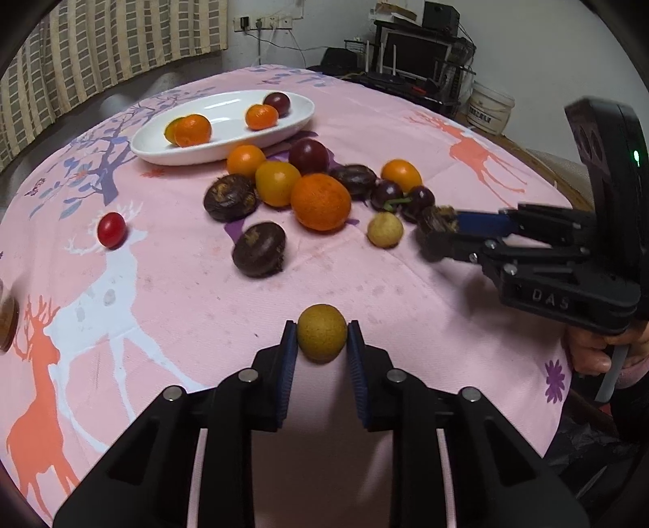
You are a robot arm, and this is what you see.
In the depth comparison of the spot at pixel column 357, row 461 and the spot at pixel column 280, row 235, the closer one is the spot at pixel column 357, row 461.
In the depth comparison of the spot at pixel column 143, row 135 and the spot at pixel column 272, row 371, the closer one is the spot at pixel column 272, row 371.
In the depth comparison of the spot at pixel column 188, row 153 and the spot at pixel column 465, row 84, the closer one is the spot at pixel column 188, row 153.
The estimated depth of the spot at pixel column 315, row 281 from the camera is 15.5 centimeters.
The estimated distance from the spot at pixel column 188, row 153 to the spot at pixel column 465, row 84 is 150.0 centimeters.
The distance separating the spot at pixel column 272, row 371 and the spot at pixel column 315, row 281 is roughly 8.2 centimeters.
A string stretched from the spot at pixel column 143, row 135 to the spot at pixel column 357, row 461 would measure 41.4 centimeters.
